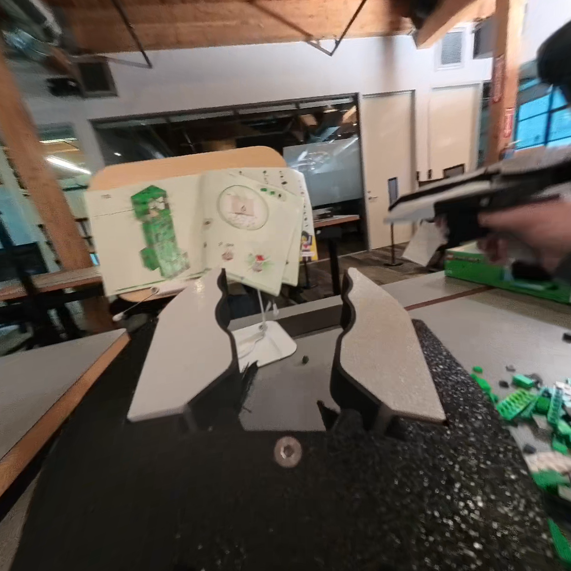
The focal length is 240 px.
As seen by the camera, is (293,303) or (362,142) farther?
(362,142)

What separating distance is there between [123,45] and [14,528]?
4.34 metres

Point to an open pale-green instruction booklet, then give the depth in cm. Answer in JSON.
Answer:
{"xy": [197, 235], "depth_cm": 41.2}

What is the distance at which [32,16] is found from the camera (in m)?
1.83

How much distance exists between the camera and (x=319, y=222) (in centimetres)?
170.7

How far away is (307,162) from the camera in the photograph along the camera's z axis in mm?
3762

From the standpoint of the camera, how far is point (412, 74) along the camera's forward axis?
368.5 centimetres

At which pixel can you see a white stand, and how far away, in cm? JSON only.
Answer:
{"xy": [266, 342], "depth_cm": 49.3}

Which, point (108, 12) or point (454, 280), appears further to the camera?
point (108, 12)

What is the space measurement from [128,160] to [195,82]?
1438 millimetres

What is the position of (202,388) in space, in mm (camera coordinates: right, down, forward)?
(-23, 28, 65)

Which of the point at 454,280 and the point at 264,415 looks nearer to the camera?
the point at 264,415

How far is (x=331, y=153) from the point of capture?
380.5 cm

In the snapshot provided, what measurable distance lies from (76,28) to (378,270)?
451.3 cm

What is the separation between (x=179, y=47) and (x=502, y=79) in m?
3.79

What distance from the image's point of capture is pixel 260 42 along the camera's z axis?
3.10 m

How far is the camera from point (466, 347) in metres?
0.39

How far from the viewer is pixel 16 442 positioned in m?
0.28

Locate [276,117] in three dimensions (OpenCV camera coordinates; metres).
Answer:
(-0.139, -2.492, 3.550)
